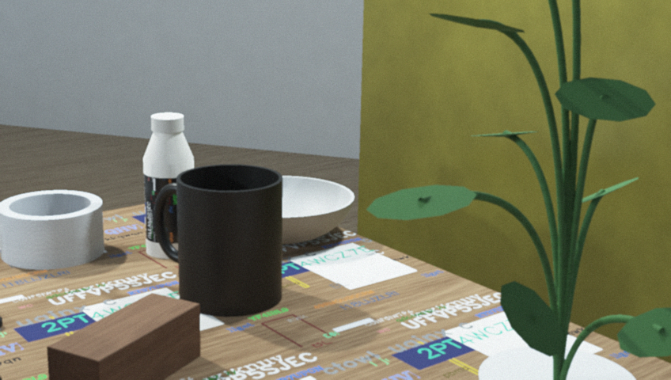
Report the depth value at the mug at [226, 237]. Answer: 81 centimeters from the camera.
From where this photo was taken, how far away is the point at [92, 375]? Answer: The camera is 65 centimeters from the point at [92, 375].
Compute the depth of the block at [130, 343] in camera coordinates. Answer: The depth is 68 centimeters.
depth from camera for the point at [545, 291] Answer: 111 centimeters or so.
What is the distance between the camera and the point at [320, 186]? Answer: Approximately 108 centimeters.
